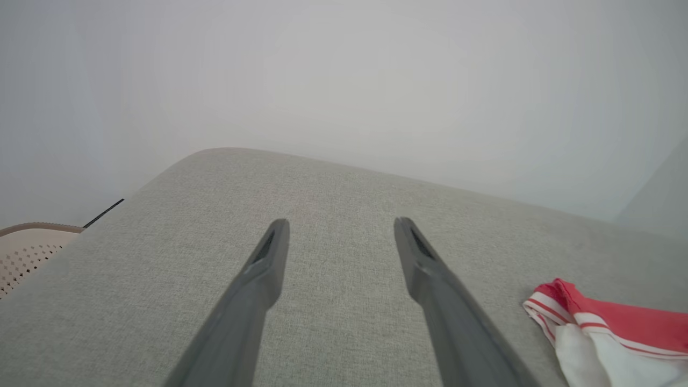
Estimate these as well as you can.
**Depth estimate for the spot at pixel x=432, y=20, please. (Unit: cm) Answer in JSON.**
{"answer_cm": 48}

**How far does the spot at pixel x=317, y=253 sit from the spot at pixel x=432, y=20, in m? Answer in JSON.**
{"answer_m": 0.47}

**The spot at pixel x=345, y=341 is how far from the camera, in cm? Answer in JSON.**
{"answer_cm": 20}

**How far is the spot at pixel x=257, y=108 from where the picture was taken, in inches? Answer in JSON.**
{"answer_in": 23}

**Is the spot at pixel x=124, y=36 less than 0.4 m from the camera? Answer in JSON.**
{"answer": false}

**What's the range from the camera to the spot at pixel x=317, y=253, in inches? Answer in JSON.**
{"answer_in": 11}

